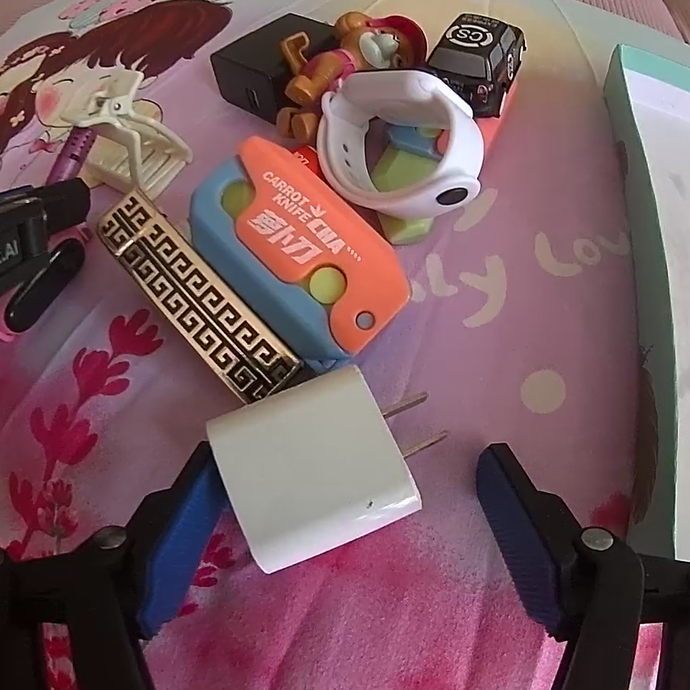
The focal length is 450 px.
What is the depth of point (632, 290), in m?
0.14
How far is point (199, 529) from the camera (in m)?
0.09
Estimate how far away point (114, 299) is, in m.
0.15
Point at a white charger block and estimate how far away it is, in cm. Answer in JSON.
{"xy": [313, 472], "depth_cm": 9.9}
